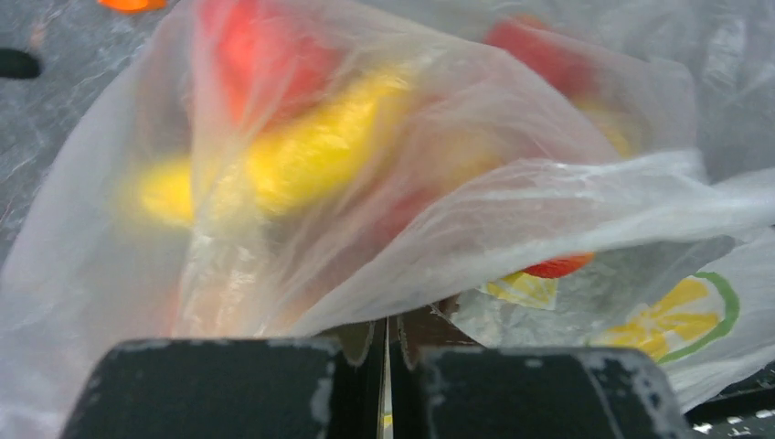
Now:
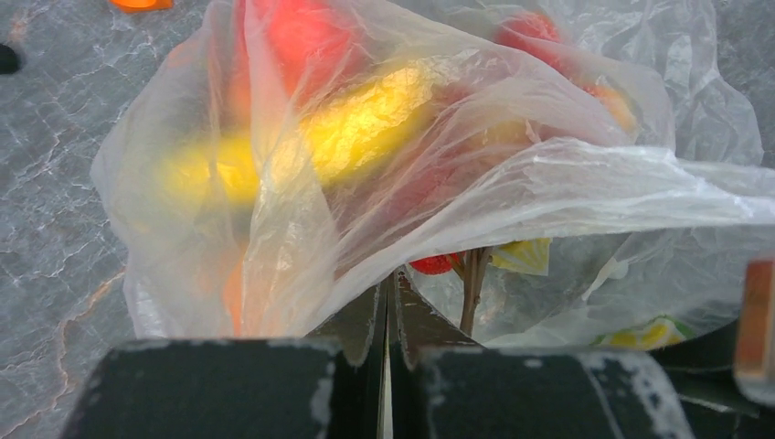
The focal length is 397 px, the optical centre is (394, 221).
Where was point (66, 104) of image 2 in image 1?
[78, 107]
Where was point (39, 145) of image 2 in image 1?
[58, 147]
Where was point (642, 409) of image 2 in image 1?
on the gripper
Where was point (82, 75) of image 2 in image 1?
[90, 79]
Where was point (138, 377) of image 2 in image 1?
on the gripper
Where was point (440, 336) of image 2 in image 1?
on the gripper
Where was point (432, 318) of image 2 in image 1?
on the gripper
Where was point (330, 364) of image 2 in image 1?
on the gripper
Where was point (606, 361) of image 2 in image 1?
on the gripper
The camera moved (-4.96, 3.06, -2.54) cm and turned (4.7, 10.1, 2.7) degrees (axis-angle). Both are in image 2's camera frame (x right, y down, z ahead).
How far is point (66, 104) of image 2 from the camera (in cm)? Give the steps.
In image 1: (78, 107)
Lens distortion: small
Corrected for the turn = (78, 107) rotated by (-4.7, -10.1, -2.7) degrees = (-53, 143)
Shift in x = -53 - 66 = -119 px
Pixels from centre = -53 - 394 = -447 px
Depth = (focal length × move right - pixels from centre × move ahead) / shift = (397 × (-4.96) - (-447) × (-2.54)) / (-119) = (-1969.12 - 1135.38) / (-119) = -3104.5 / (-119) = 26.1 cm
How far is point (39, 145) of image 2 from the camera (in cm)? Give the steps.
In image 1: (58, 147)
Lens distortion: small
Corrected for the turn = (58, 147) rotated by (-4.7, -10.1, -2.7) degrees = (-83, 190)
Shift in x = -83 - 39 = -122 px
Pixels from centre = -83 - 394 = -477 px
Depth = (focal length × move right - pixels from centre × move ahead) / shift = (397 × (-4.96) - (-477) × (-2.54)) / (-122) = (-1969.12 - 1211.58) / (-122) = -3180.7 / (-122) = 26.1 cm
